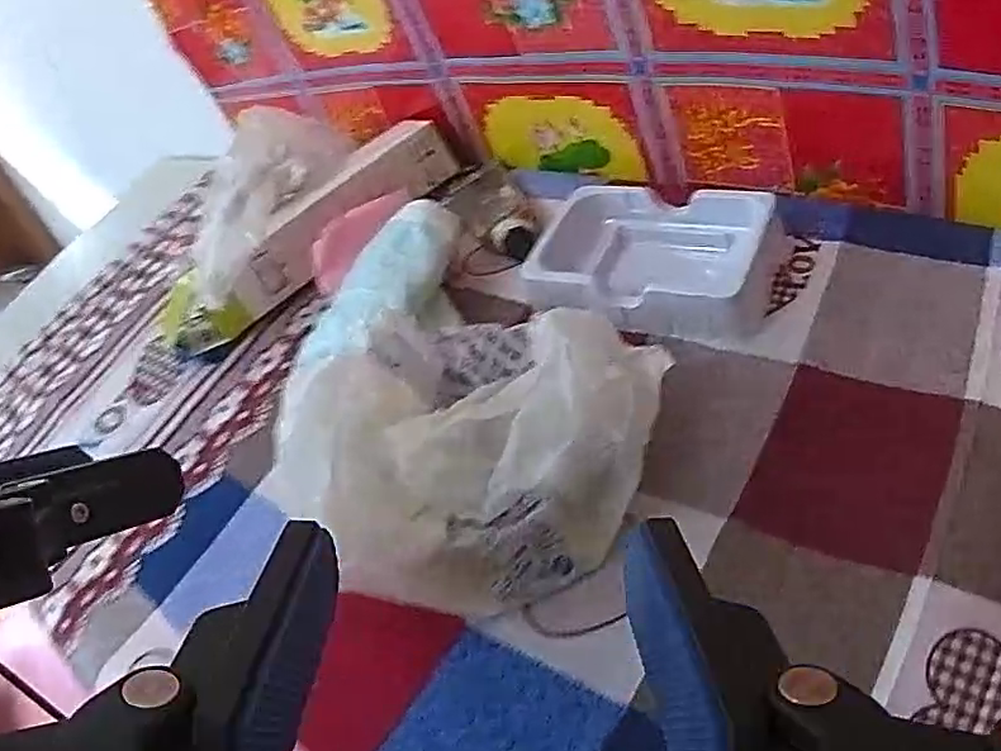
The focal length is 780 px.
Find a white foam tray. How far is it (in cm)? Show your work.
Location: (650, 250)
Edge pixels: (529, 258), (775, 269)
Apparent size = √((775 - 529)² + (269 - 258)²) = 246 px
Physical size ≈ 11.9 cm
Depth = focal length × physical size / apparent size = 780 × 11.9 / 246 = 37.7 cm
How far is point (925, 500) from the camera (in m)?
0.242
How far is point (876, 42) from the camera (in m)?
0.296
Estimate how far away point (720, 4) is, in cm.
33.0
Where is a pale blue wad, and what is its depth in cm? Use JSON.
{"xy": [390, 281], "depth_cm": 39.5}
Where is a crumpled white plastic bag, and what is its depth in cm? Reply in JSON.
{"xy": [485, 452], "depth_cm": 30.1}
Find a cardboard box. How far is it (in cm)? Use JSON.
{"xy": [346, 205], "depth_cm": 48.7}
